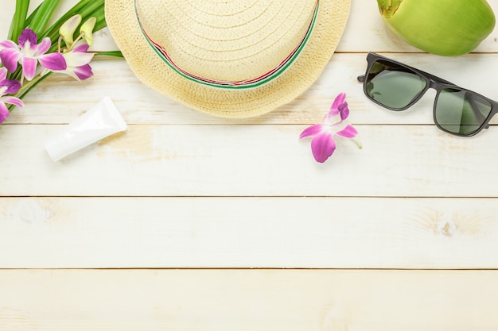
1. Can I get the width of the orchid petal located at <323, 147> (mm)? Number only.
26
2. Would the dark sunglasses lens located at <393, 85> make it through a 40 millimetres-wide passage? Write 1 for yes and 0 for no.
0
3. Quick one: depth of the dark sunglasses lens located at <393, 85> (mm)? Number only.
907
